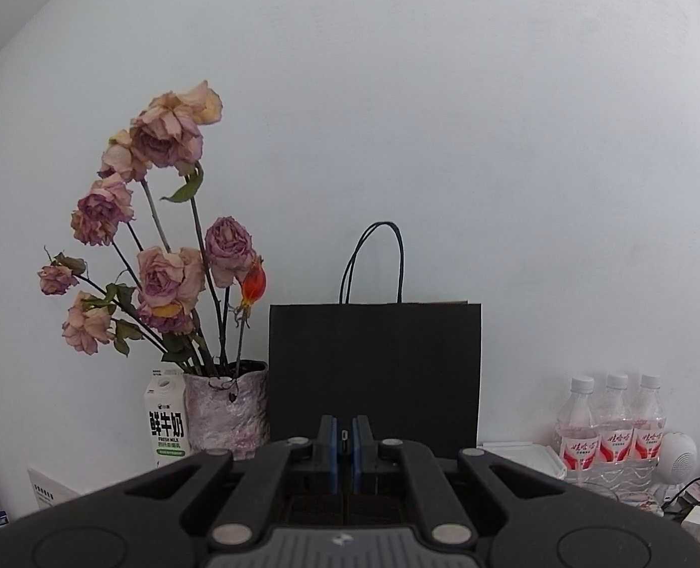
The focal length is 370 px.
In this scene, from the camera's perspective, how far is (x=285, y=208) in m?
0.542

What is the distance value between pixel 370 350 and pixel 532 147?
36.7 centimetres

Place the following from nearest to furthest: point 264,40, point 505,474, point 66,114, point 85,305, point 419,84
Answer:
point 505,474 → point 85,305 → point 419,84 → point 264,40 → point 66,114

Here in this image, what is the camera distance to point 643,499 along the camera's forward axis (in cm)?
31.6

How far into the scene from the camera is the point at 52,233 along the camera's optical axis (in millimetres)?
683

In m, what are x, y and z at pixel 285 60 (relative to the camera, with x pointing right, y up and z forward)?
(-0.106, 0.389, 0.554)

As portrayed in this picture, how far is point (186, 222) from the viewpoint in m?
0.584

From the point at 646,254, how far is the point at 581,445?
28.9 cm

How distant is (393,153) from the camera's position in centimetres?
50.9

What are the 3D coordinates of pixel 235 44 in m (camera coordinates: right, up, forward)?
(-0.209, 0.462, 0.579)

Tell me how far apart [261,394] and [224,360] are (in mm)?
70

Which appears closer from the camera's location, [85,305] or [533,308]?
[85,305]

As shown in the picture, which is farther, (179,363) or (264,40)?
(264,40)

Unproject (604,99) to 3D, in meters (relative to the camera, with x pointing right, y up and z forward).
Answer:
(0.397, 0.309, 0.436)

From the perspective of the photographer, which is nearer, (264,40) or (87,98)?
(264,40)

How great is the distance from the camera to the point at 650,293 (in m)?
0.413

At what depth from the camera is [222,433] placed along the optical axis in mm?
420

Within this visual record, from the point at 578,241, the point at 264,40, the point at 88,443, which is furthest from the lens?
the point at 88,443

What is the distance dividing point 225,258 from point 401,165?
0.920 ft

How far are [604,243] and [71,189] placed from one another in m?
1.032

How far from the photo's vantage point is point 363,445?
0.324ft

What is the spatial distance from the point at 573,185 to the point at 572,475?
0.388 meters

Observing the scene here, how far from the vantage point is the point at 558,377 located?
443mm
